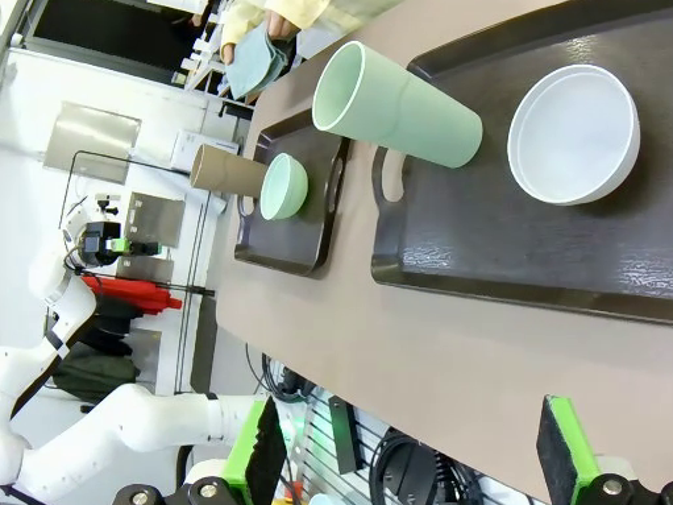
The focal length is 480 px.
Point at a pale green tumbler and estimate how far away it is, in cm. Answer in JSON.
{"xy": [369, 100], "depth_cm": 38.6}
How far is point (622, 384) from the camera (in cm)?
33.4
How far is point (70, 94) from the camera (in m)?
2.962
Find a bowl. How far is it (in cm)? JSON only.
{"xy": [574, 131], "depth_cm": 38.1}
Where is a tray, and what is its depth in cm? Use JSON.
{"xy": [636, 253], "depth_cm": 33.6}
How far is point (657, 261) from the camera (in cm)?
32.0
